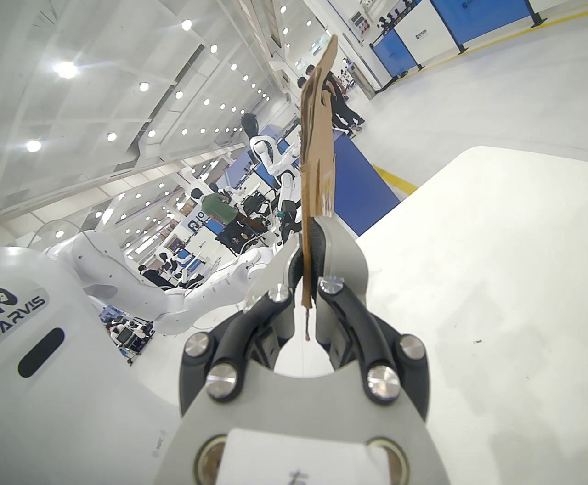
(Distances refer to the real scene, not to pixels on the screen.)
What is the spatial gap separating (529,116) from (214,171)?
6.601 metres

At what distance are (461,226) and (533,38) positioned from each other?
3532 millimetres

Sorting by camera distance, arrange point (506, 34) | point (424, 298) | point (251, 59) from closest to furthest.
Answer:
point (424, 298)
point (506, 34)
point (251, 59)

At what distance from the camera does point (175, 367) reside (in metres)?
2.673

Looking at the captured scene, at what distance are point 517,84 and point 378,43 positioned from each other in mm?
4484

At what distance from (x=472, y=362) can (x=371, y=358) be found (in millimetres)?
395

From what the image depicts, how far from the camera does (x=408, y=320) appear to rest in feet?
1.485

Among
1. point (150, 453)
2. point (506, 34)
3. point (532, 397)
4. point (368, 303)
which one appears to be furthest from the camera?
point (506, 34)

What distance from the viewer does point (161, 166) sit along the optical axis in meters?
6.140

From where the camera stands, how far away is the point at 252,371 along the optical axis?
0.061 meters

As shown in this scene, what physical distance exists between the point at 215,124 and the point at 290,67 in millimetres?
2774

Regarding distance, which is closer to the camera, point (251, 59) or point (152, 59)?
point (152, 59)

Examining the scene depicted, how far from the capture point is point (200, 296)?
60.7 cm

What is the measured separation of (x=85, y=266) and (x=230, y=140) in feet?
24.022

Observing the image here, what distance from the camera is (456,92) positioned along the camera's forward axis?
2721 millimetres

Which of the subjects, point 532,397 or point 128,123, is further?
point 128,123

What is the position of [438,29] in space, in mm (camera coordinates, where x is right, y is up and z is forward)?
(2364, 3642, 3744)

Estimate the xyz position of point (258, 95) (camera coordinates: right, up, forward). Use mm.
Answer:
(-1418, 4230, 6671)

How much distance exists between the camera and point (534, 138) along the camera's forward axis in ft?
4.593

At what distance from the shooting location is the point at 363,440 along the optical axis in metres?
0.048

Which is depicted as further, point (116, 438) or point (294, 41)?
point (294, 41)

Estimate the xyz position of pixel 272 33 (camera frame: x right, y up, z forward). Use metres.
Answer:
(-0.935, 5.624, 5.959)

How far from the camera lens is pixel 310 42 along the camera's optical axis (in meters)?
6.251
